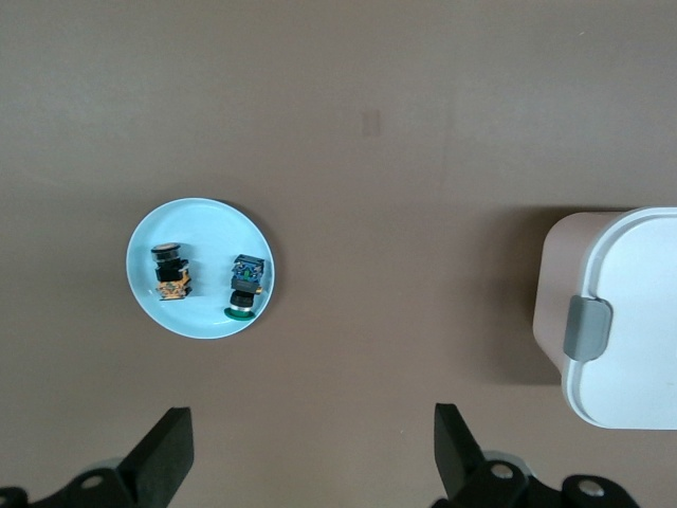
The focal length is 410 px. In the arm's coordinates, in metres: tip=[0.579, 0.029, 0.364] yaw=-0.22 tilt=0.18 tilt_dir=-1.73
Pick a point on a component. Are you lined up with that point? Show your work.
Component: pixel (172, 274)
Spot straight below the gripper: (329, 231)
Offset right in the picture ≈ -0.192 m
Offset up in the picture ≈ -0.042 m
Picture right, in the arm's axes = (cos(yaw), sin(yaw)) = (cos(-0.22), sin(-0.22)) = (0.976, -0.218)
Picture up, in the arm's axes = (-sin(yaw), cos(yaw)) = (0.218, 0.976)
Move = offset right * picture right + offset up * picture up = -0.192 * (0.976, -0.218) + (-0.042) * (0.218, 0.976) = (-0.197, 0.001) m
Target = tip + move = (0.579, 0.029) + (-0.197, 0.001) = (0.382, 0.030) m
Distance to move = sqrt((-0.197)^2 + 0.001^2) = 0.197 m
Lined up (within 0.02 m)? 0.197 >= 0.02, so no
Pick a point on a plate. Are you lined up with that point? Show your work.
Plate: pixel (213, 232)
Spot straight below the gripper: (329, 231)
Offset right in the picture ≈ -0.147 m
Offset up in the picture ≈ 0.003 m
Picture right, in the arm's axes = (cos(yaw), sin(yaw)) = (cos(-0.22), sin(-0.22)) = (0.976, -0.218)
Picture up, in the arm's axes = (-sin(yaw), cos(yaw)) = (0.218, 0.976)
Move = offset right * picture right + offset up * picture up = -0.147 * (0.976, -0.218) + 0.003 * (0.218, 0.976) = (-0.143, 0.035) m
Target = tip + move = (0.579, 0.029) + (-0.143, 0.035) = (0.436, 0.064) m
Distance to move = sqrt((-0.143)^2 + 0.035^2) = 0.147 m
Lined up (within 0.02 m)? 0.147 >= 0.02, so no
